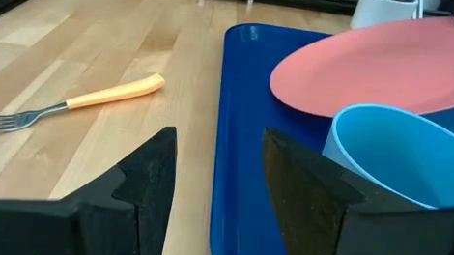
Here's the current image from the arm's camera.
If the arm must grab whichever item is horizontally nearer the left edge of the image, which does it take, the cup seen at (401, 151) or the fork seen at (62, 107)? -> The fork.
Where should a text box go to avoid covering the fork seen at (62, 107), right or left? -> Right.
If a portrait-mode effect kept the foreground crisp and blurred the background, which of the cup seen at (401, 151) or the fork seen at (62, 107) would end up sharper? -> The cup.
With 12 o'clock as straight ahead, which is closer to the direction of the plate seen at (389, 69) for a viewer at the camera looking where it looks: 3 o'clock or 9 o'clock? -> 3 o'clock.
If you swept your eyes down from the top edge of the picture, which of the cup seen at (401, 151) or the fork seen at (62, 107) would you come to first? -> The fork.
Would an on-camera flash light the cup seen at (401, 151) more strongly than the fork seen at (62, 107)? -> Yes.
